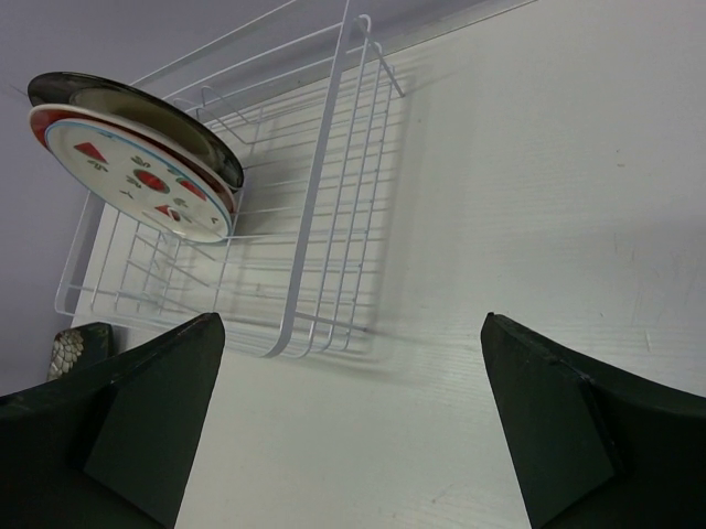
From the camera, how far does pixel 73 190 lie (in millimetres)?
791

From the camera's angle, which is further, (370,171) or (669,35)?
(370,171)

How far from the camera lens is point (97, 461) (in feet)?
0.26

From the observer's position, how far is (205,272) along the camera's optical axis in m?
0.55

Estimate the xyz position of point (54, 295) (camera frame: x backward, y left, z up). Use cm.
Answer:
(-76.3, 52.3, -5.9)

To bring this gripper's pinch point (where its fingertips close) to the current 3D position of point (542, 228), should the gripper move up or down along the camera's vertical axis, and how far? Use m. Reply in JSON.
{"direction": "up", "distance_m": 0.045}

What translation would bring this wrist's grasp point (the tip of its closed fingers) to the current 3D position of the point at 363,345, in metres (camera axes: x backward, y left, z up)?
(-0.226, -0.012, -0.050)

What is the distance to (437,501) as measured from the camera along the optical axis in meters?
0.30

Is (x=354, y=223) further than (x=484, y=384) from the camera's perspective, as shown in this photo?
Yes

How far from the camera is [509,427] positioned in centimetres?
12.3

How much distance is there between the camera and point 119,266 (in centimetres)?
69.8

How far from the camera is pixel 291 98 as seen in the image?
536mm

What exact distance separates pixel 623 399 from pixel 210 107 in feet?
2.02

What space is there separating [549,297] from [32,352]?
819 mm

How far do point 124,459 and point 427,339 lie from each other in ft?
0.91

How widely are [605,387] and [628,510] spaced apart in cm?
2.0

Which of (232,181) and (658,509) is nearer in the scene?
(658,509)

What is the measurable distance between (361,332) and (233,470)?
19.6 cm

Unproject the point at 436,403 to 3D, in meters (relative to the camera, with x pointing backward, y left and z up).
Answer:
(-0.322, -0.064, -0.105)

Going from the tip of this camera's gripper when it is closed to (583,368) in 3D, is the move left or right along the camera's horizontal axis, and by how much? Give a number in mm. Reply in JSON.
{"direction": "right", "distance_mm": 50}

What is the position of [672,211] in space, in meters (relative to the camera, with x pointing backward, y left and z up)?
(-0.266, -0.200, 0.032)

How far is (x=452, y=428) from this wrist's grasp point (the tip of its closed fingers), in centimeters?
20.2

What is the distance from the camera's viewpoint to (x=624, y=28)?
1.028 feet

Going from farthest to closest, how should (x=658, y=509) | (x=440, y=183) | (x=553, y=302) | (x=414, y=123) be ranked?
(x=414, y=123) → (x=440, y=183) → (x=553, y=302) → (x=658, y=509)

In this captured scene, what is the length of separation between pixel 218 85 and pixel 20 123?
437 millimetres

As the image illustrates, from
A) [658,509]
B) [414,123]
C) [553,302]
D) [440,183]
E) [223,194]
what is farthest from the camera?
[223,194]

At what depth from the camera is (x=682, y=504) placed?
0.200ft
